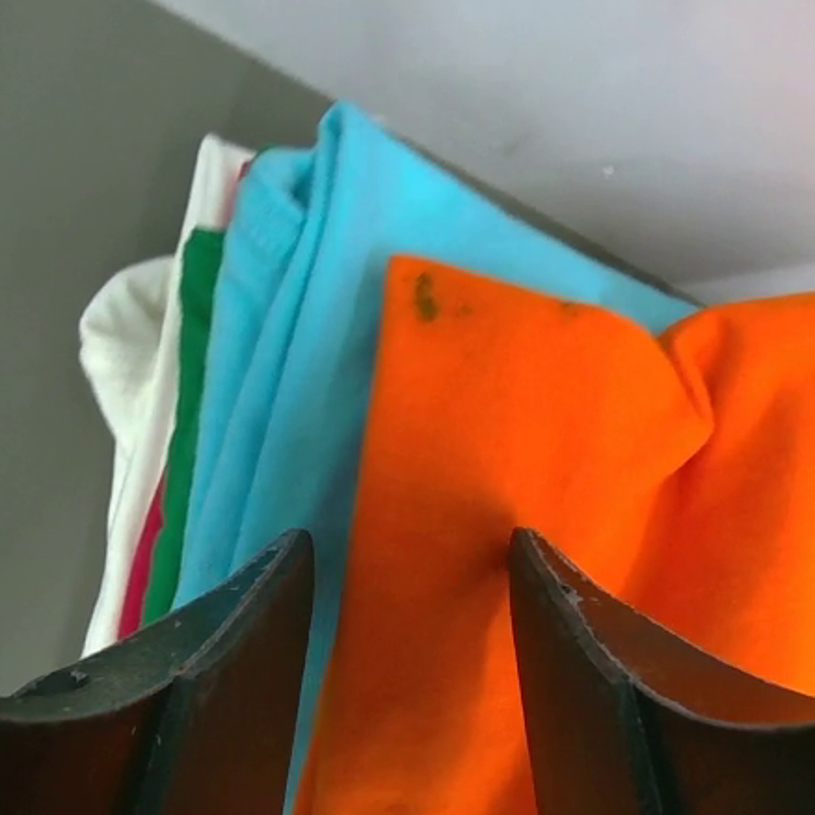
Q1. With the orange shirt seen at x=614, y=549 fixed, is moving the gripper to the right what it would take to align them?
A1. yes

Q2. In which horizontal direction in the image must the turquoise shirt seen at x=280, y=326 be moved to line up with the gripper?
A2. right

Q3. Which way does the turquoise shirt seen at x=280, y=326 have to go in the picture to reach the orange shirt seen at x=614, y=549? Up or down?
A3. down

